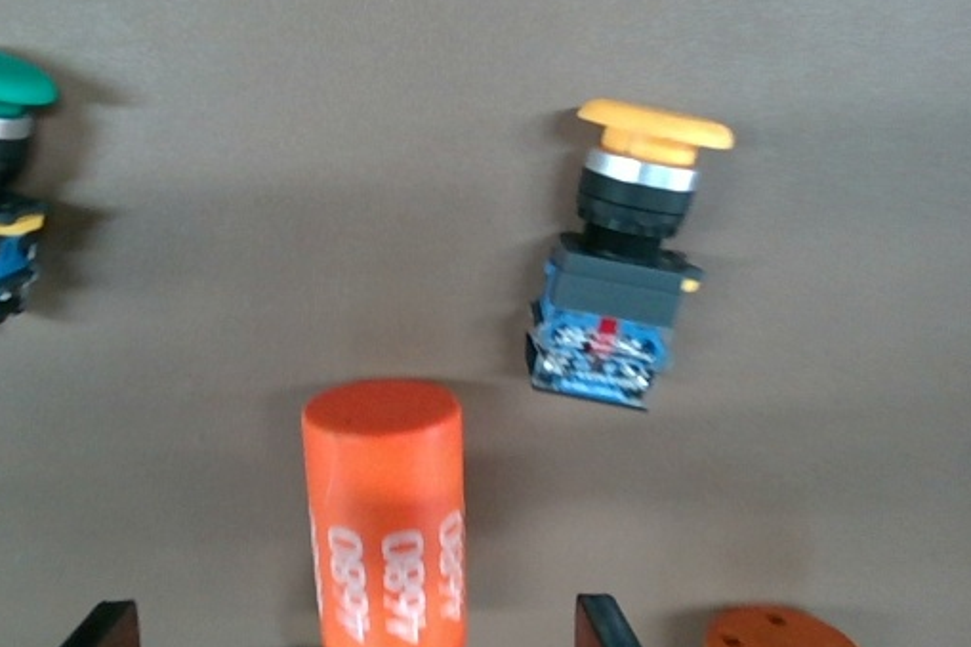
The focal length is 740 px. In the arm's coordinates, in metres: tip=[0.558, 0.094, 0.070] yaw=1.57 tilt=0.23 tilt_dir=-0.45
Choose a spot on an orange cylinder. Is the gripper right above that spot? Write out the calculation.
Orange cylinder: at (384, 439)
Spot straight below the gripper: (384, 521)
Error right in the image: about 0.001 m
Error up in the image: about 0.023 m
Image right, in the arm's axes = (cos(yaw), sin(yaw)) = (cos(1.57), sin(1.57)) = (0.001, 1.000)
Image up, in the arm's axes = (-sin(yaw), cos(yaw)) = (-1.000, 0.001)
Move = error right * image right + error up * image up = 0.001 * (0.001, 1.000) + 0.023 * (-1.000, 0.001) = (-0.023, 0.001) m
New position = tip + move = (0.558, 0.094) + (-0.023, 0.001) = (0.535, 0.095) m
Distance to move = sqrt((-0.023)^2 + 0.001^2) = 0.023 m
Lined up (within 0.02 m)? 0.023 >= 0.02, so no
